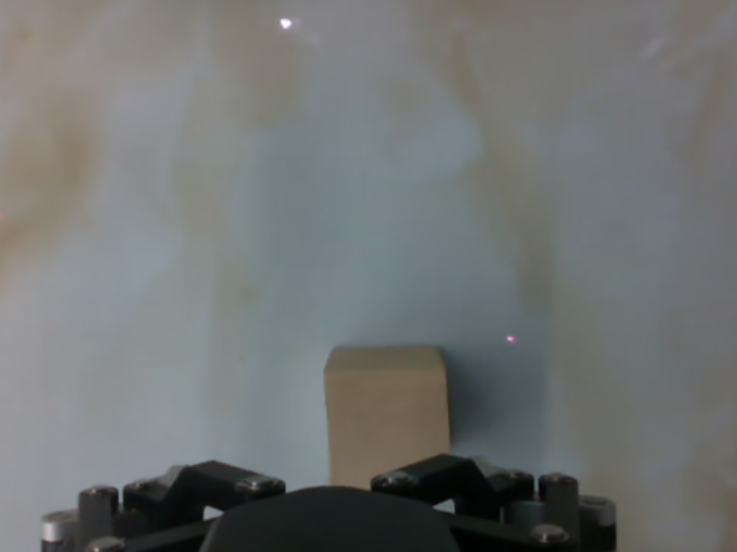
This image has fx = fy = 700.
The estimated distance from the surface at 281,390 to the surface at 592,215 is 196mm.
The z-distance from the camera to the surface at 156,148 is 387mm.
Measured point to point, the surface at 508,211 and the surface at 441,152 are 49mm apart.
From the surface at 200,92 to the surface at 455,142 it is 143mm.
